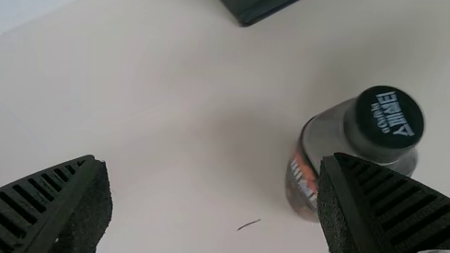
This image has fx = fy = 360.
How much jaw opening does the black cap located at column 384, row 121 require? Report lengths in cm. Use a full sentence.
Side to side, the width of the black cap located at column 384, row 121 is about 4.1 centimeters.
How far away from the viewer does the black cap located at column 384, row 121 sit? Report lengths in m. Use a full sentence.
From where the picture was taken, the black cap located at column 384, row 121 is about 0.188 meters away.
